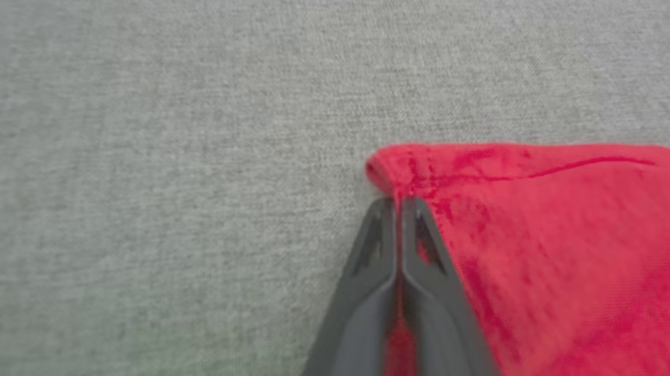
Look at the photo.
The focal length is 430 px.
Comparing how far the spot at (334,218) and the spot at (353,62) are from the camera, the farther is the spot at (353,62).
Measured point to point, the spot at (0,291) and the spot at (355,121) are 8.9 cm apart.
The range from the camera to the spot at (184,293) is 9.8 cm.
In camera coordinates, the spot at (327,58) has a depth of 13.4 cm.
Ranking the spot at (168,372) and the spot at (355,121) by depth, the farther comes out as the spot at (355,121).
The z-distance from the camera to the spot at (0,291) is 10.0 cm.
A string stretched from the spot at (353,62) to the spot at (334,218) would measure 5.5 cm.
